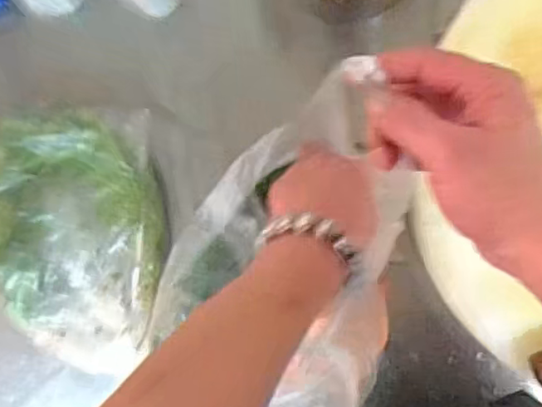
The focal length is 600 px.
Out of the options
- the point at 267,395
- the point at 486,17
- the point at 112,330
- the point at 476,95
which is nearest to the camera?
the point at 476,95

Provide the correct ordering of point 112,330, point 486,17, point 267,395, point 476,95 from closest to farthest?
point 476,95
point 267,395
point 486,17
point 112,330

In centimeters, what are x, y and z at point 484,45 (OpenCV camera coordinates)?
(18.3, -13.5, 51.9)

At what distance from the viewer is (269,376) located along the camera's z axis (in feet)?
1.186

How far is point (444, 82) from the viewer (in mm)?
335

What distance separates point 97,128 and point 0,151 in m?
0.085

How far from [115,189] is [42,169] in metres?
0.065

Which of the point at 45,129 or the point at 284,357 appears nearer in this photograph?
the point at 284,357

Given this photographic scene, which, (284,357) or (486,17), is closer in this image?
(284,357)

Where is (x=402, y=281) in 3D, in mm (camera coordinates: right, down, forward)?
(129, 77, 578)

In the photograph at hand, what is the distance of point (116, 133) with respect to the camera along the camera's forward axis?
0.568 m

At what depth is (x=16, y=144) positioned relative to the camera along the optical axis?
554mm

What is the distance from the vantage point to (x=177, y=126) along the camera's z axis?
0.598 m

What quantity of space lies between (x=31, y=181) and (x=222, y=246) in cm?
18.3

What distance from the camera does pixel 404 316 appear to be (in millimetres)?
580

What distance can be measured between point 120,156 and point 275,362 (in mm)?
283

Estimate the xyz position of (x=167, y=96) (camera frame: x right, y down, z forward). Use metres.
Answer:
(-0.101, -0.104, 0.611)

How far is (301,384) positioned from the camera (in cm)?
42.8

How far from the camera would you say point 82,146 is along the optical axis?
564 millimetres

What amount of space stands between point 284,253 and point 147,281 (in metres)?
0.214

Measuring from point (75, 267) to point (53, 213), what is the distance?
5.2 centimetres

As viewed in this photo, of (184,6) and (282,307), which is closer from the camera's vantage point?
(282,307)

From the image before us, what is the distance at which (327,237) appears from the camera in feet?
1.367
